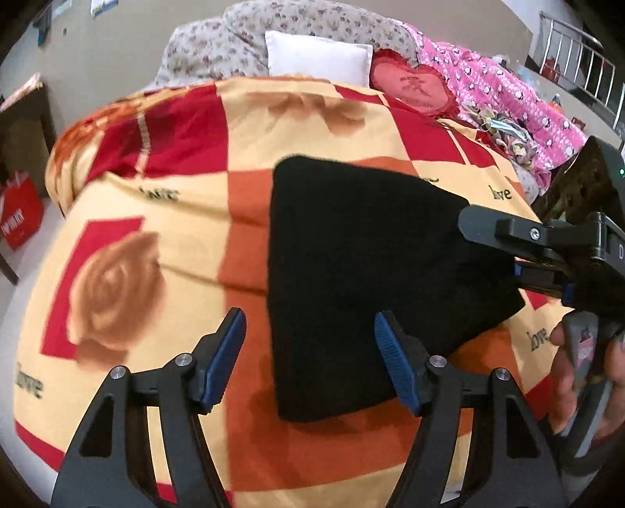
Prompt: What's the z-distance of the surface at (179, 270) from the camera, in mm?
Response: 170 millimetres

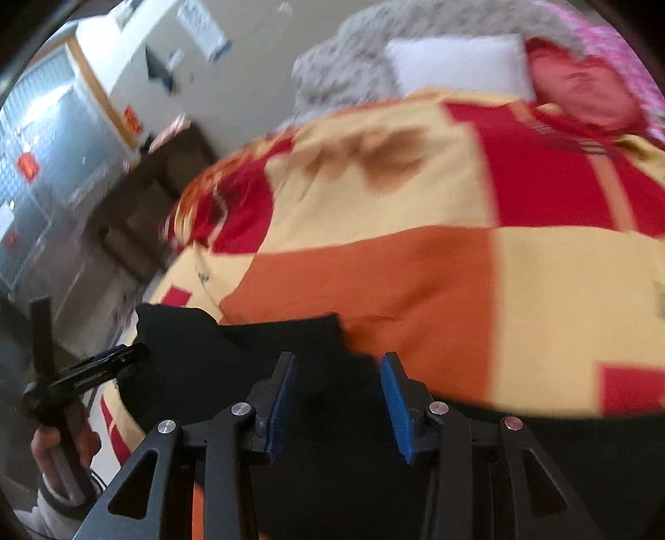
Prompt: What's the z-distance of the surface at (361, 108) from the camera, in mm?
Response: 357 millimetres

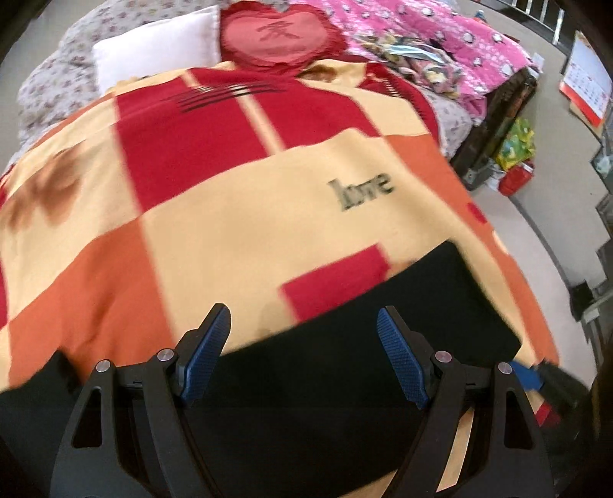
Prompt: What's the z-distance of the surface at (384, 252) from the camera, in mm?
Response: 183 millimetres

